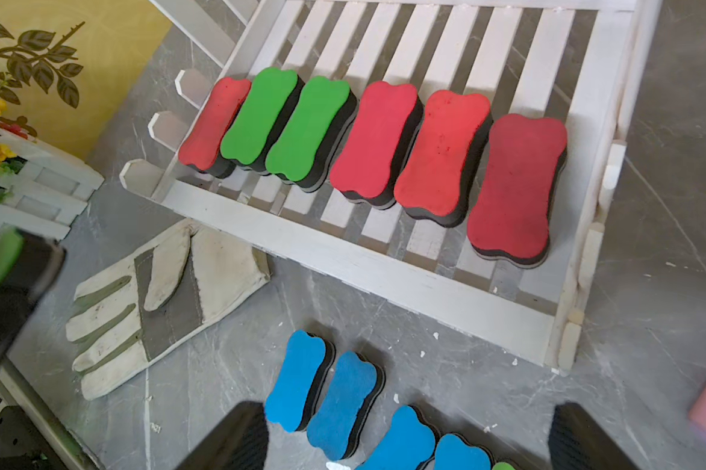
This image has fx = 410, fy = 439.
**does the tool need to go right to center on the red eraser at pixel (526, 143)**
yes

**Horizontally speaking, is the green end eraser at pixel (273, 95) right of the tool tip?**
no

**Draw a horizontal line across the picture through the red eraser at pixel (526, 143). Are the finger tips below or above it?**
below

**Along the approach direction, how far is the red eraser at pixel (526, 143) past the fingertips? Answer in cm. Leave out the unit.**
13.5

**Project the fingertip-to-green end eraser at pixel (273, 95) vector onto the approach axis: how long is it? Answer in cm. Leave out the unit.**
22.0

